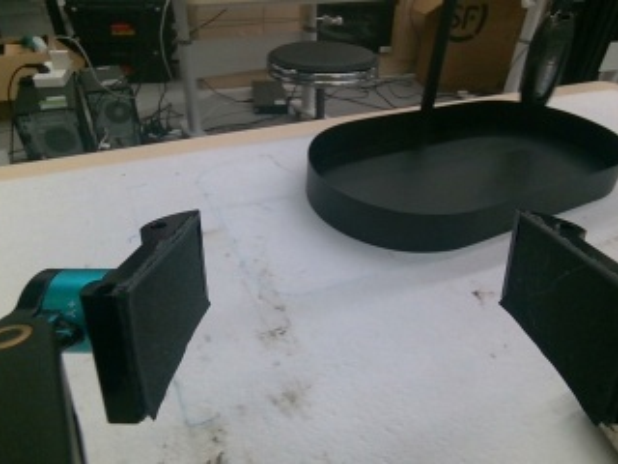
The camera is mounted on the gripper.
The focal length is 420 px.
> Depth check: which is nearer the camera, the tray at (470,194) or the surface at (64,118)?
The tray at (470,194).
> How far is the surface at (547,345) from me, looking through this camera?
About 0.087 metres.
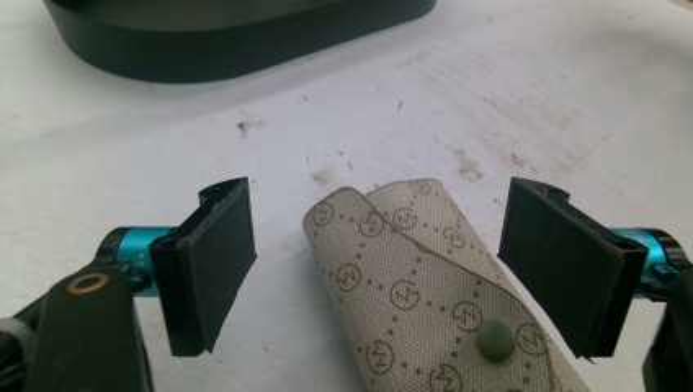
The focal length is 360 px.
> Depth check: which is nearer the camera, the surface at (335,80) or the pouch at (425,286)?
The pouch at (425,286).
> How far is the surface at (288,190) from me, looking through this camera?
About 0.160 metres.
